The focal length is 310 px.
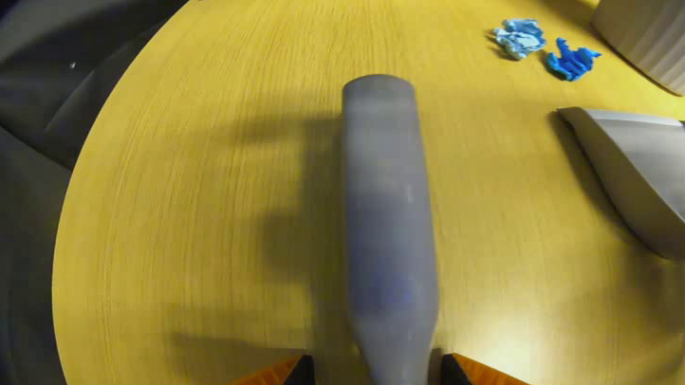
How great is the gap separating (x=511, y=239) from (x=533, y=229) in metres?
0.017

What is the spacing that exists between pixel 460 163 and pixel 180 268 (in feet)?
0.581

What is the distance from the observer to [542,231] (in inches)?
5.59

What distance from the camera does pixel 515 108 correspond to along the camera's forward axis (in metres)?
0.180

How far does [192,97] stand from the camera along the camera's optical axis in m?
0.214

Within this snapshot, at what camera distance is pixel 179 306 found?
14.5 cm

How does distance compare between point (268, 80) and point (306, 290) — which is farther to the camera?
point (268, 80)

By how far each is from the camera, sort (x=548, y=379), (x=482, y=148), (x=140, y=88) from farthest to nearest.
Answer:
(x=140, y=88) > (x=482, y=148) > (x=548, y=379)

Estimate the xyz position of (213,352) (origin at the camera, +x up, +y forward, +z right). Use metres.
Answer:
(-0.095, 0.133, -0.073)

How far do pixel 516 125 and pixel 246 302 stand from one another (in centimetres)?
20.4

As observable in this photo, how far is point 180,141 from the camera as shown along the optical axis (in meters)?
0.195

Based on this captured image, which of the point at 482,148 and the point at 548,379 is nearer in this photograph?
the point at 548,379

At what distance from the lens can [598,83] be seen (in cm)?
19.0

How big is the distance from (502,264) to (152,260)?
0.204 metres

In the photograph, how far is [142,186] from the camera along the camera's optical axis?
184mm

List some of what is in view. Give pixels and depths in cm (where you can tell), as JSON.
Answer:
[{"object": "dustpan", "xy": [673, 180]}, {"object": "broom", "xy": [387, 257], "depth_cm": 9.9}, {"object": "tilted-looking grey bin", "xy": [673, 20]}]

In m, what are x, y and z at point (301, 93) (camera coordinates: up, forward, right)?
(0.078, 0.199, -0.030)

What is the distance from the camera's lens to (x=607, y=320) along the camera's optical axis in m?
0.112
